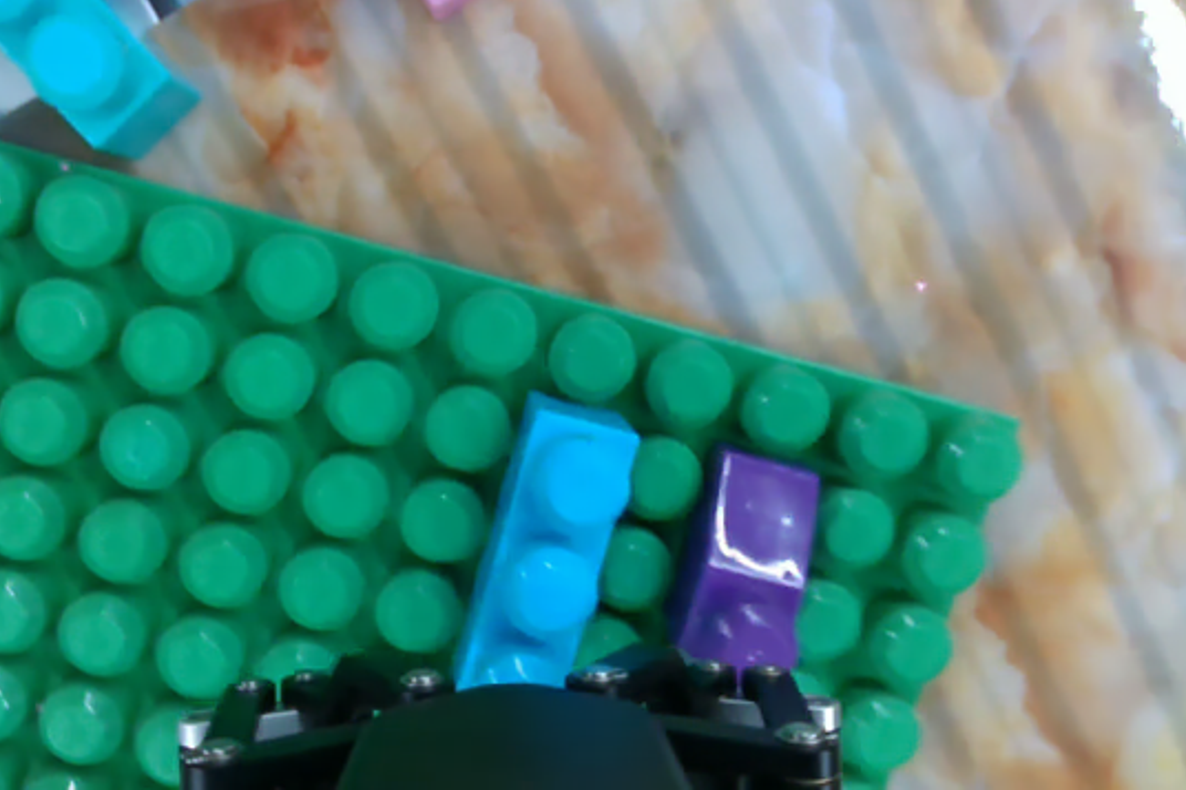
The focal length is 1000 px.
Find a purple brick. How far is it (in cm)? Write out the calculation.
Pixel: (740, 583)
Edge pixels: (686, 551), (806, 568)
Size in pixels = sqrt((806 - 686)^2 + (568 - 551)^2) = 121 px
Physical size ≈ 3.6 cm
Distance = focal length * physical size / size in pixels = 1000 * 3.6 / 121 = 29.8 cm
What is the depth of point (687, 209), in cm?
34.4
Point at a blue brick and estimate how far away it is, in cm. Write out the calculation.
Pixel: (563, 499)
Edge pixels: (492, 537), (601, 568)
Size in pixels = sqrt((601 - 492)^2 + (568 - 537)^2) = 113 px
Physical size ≈ 3.3 cm
Distance = focal length * physical size / size in pixels = 1000 * 3.3 / 113 = 29.2 cm
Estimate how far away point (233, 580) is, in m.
0.316
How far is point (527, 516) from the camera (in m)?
0.290
